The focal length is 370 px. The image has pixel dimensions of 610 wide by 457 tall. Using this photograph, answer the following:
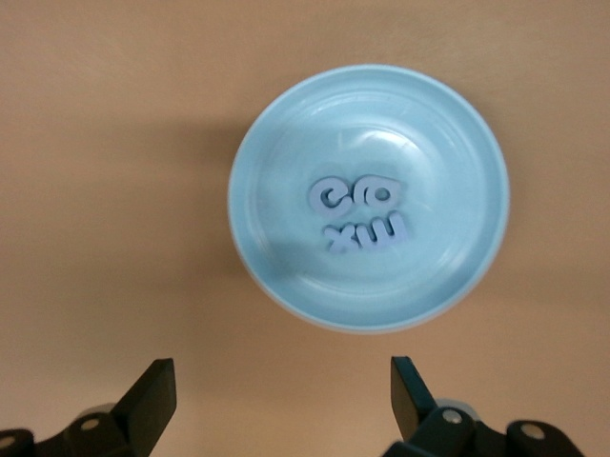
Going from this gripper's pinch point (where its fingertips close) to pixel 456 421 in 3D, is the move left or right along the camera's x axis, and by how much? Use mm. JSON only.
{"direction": "right", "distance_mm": 52}

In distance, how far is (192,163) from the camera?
0.972 feet

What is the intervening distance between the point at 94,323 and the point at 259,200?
22.1cm

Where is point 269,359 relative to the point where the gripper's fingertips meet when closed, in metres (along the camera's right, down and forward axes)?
(-0.025, 0.063, 0.185)

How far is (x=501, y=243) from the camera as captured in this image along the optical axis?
285 millimetres

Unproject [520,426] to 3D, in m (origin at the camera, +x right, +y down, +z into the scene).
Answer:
(0.057, 0.052, 0.098)

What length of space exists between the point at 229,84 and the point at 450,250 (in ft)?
0.686

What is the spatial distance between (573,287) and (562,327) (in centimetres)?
3.7

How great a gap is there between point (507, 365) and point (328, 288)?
172 millimetres

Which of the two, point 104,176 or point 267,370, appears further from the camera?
point 267,370

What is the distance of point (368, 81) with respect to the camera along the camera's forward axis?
247 mm

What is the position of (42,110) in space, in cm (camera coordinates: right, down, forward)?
(-21.6, -9.7, 29.8)

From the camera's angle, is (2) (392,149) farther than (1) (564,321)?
No

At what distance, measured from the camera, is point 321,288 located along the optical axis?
0.307 metres

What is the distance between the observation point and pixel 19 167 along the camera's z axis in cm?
31.6

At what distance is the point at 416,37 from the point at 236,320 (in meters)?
0.270

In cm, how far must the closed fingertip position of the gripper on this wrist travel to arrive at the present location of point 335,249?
14.5

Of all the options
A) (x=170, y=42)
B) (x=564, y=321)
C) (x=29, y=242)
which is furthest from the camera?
(x=29, y=242)

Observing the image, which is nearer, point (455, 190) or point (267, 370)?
point (455, 190)

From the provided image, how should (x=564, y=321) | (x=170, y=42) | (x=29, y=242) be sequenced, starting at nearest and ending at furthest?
(x=170, y=42)
(x=564, y=321)
(x=29, y=242)

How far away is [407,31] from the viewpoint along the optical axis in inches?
9.73

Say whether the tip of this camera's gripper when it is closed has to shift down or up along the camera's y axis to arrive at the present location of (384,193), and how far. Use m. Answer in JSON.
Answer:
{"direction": "up", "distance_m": 0.087}

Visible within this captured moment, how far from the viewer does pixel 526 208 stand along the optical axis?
27.4 centimetres

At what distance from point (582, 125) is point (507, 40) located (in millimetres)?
79

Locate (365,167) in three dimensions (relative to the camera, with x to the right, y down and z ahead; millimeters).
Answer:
(44, -47, 277)

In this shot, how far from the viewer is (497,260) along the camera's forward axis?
0.951ft

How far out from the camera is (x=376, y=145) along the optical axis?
0.271m
